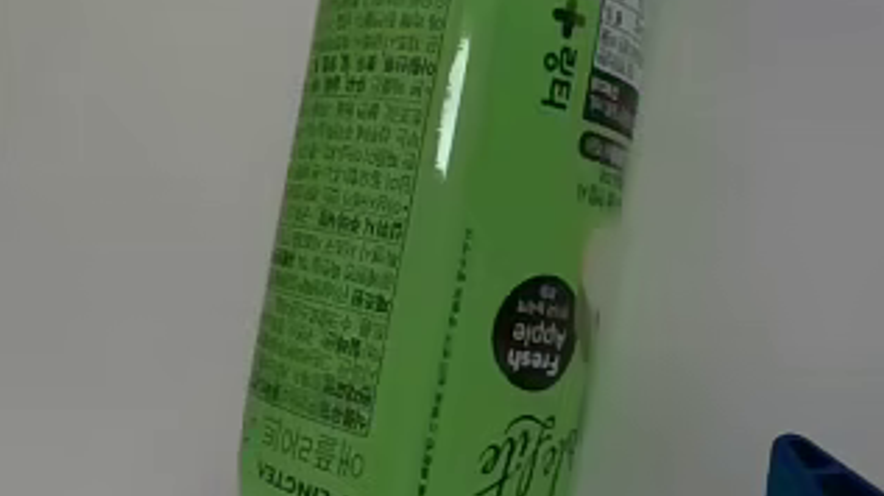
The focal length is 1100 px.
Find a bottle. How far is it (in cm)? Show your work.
Location: (469, 190)
Edge pixels: (282, 212), (606, 270)
Apparent size = sqrt((606 - 282)**2 + (270 - 212)**2) = 329 px
True size ~ 5.9 cm
Distance from the camera = focal length * true size / apparent size = 1100 * 5.9 / 329 = 19.7 cm
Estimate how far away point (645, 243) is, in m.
0.227
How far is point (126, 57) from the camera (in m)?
0.307
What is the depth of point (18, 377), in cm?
30.9
